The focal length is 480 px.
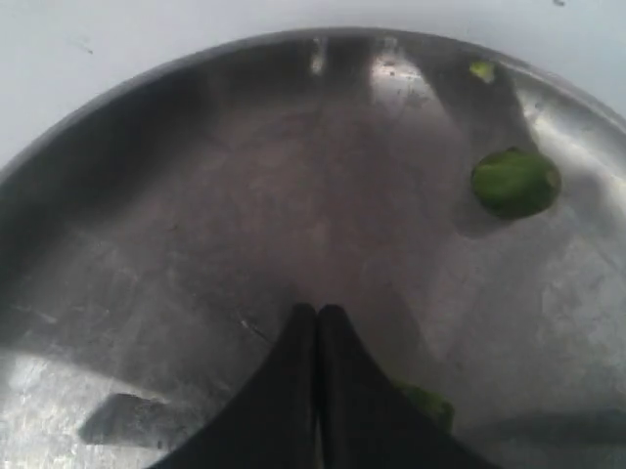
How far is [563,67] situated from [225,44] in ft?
0.408

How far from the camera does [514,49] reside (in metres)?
0.181

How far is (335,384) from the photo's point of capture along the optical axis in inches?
3.20

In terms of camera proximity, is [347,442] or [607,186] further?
[607,186]

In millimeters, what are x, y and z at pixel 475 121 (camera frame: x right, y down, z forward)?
(57, -31, 167)

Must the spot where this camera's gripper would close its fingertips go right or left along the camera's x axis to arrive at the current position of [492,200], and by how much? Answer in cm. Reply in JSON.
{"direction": "right", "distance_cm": 5.8}

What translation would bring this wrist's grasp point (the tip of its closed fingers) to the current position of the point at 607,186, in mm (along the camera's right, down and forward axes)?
(98, -41, 43)

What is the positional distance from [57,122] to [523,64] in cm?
15.4

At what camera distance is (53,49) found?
0.159 m

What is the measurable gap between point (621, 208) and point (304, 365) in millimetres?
131

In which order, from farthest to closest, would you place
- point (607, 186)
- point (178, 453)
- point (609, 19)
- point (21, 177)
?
point (609, 19) → point (607, 186) → point (21, 177) → point (178, 453)

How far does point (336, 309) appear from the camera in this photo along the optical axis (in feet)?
0.369

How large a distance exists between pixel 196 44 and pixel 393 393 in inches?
5.25

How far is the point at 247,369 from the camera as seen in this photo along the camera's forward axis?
5.23 inches

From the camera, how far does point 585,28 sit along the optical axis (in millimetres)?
188

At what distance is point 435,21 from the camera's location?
18.0 centimetres

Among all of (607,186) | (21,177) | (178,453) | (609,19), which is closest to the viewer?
(178,453)

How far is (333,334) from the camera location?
0.322 ft

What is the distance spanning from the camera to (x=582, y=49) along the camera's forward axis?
18.5 centimetres

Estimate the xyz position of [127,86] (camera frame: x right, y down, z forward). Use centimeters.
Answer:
(-5.7, -3.9, 15.0)

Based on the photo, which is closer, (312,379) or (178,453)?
(178,453)

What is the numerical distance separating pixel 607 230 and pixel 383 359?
8.8 centimetres

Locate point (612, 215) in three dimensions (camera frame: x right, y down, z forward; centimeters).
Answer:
(10.0, 0.1, 16.1)

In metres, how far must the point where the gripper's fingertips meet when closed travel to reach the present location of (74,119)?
0.097

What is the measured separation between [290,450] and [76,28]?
0.155 m

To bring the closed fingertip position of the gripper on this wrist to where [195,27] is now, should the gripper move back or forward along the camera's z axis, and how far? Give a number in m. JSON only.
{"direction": "forward", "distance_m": 0.047}

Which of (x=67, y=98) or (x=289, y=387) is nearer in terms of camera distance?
(x=289, y=387)
